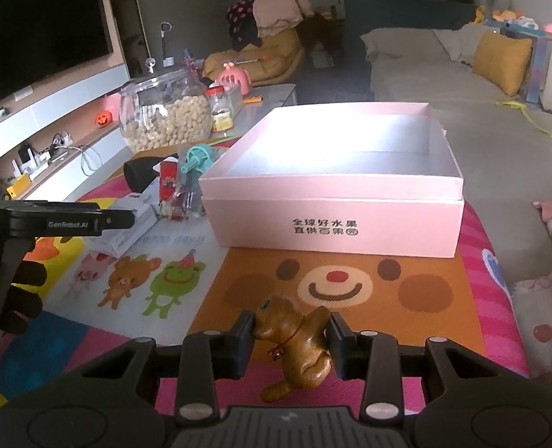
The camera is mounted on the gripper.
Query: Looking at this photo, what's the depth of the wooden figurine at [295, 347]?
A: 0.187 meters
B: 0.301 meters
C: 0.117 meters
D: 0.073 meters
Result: C
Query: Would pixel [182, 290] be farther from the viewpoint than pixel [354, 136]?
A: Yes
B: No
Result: B
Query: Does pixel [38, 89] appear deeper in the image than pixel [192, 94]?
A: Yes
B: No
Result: A
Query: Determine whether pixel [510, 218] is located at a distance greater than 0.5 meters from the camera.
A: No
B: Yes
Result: A
